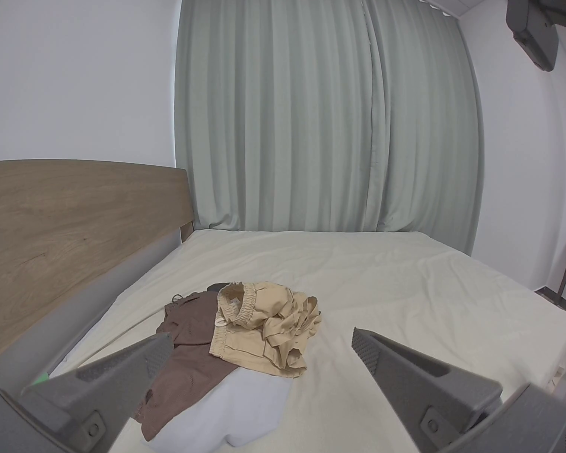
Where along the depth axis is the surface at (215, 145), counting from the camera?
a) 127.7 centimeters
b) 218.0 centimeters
a
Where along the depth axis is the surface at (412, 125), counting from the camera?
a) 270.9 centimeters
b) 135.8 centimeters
b
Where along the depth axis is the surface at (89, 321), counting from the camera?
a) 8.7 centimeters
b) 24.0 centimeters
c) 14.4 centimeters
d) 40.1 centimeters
d
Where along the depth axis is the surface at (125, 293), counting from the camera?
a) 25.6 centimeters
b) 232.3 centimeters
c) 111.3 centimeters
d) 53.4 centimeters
d
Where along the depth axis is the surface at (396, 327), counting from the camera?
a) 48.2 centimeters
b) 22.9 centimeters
a
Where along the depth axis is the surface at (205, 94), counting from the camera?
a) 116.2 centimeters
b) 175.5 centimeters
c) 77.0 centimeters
a
